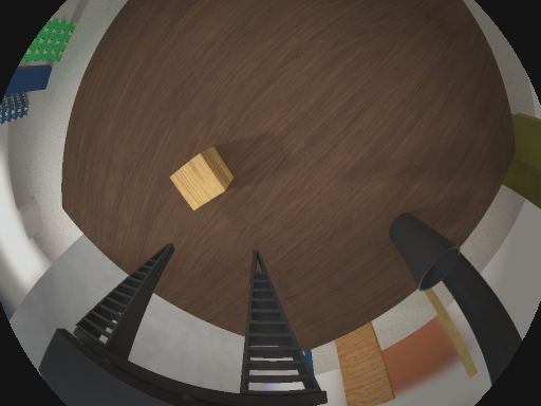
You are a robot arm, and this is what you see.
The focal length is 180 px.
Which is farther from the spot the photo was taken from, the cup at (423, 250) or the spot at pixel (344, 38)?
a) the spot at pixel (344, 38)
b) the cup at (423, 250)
b) the cup at (423, 250)
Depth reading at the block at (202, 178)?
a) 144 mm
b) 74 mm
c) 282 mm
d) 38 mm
a) 144 mm
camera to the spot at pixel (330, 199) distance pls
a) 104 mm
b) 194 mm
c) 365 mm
b) 194 mm
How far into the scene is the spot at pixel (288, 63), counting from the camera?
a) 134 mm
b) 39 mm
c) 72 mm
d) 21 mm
a) 134 mm
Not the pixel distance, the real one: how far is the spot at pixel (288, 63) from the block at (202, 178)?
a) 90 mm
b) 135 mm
b) 135 mm
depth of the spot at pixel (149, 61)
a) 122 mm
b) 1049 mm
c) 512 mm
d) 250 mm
a) 122 mm
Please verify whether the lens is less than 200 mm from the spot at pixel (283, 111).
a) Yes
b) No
a) Yes
